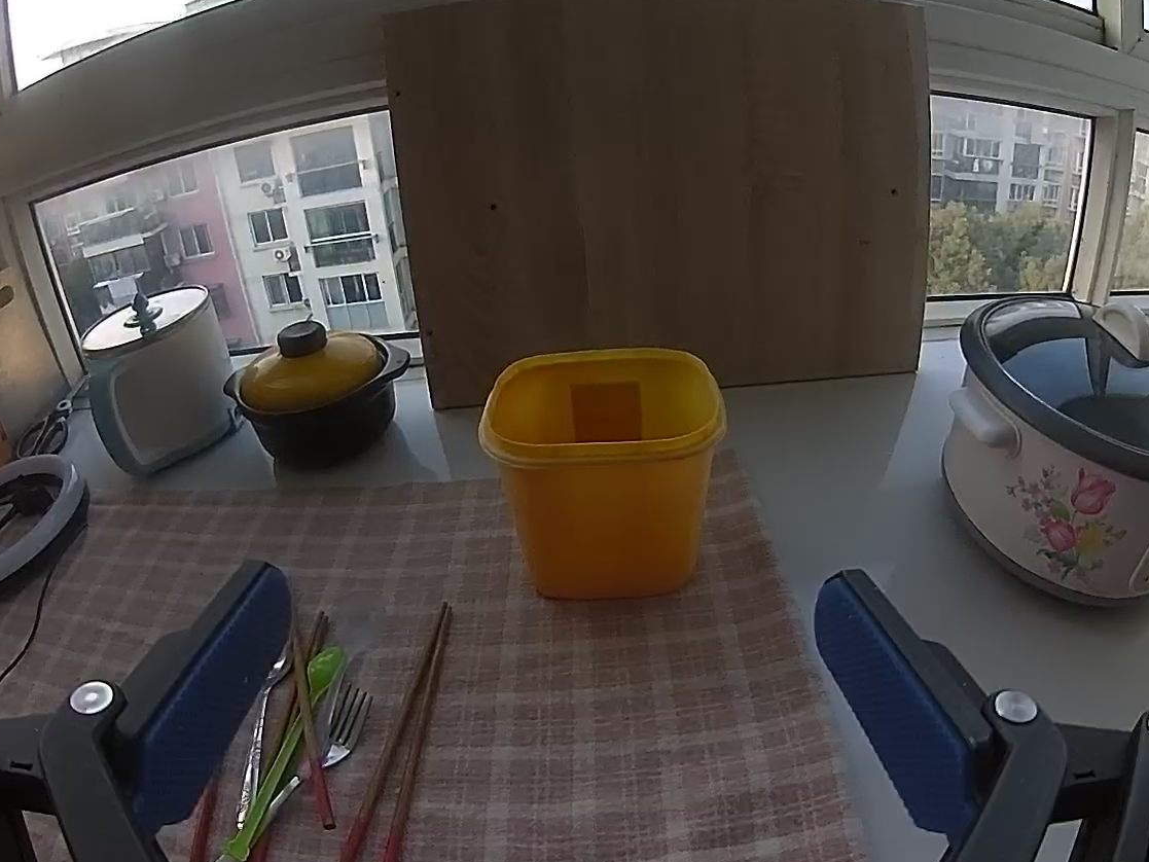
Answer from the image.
The yellow container has a width of 12.0 cm.
The overall length of the yellow container works out to 17.1 cm.
Of the brown chopstick at 426,657 and the yellow container, the shallower in depth is the brown chopstick.
